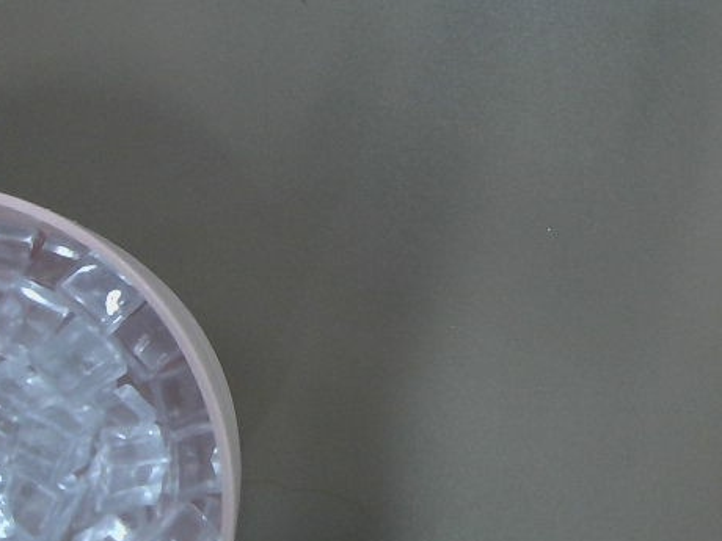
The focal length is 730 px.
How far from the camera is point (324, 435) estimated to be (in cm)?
32.6

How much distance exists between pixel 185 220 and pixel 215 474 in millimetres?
113

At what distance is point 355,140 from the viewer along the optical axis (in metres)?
0.318

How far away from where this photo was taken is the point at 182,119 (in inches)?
12.79

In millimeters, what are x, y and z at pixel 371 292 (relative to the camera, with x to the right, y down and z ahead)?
(5, 10, 320)

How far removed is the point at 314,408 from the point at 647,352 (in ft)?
0.484

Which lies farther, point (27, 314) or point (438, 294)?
point (438, 294)

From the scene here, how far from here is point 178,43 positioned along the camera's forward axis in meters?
0.323

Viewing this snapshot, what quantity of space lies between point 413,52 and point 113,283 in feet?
0.521

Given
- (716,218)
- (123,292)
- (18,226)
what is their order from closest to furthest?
(123,292) → (18,226) → (716,218)

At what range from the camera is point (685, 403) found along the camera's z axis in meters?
0.309

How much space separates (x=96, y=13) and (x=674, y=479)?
1.071 ft

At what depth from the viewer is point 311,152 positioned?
1.050 ft

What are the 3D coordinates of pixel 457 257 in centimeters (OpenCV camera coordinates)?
(4.2, -0.6, 31.6)

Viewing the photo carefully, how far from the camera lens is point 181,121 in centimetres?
32.5

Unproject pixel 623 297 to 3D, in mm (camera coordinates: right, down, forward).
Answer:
(114, 12, 309)

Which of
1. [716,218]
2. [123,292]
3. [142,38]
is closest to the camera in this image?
[123,292]

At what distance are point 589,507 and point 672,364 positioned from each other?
0.072 metres

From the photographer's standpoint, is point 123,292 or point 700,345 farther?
point 700,345

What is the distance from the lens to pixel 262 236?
32.4cm

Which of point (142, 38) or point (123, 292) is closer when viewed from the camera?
point (123, 292)

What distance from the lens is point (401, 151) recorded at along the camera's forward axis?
1.037 ft

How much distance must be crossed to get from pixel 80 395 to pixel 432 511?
0.154 m
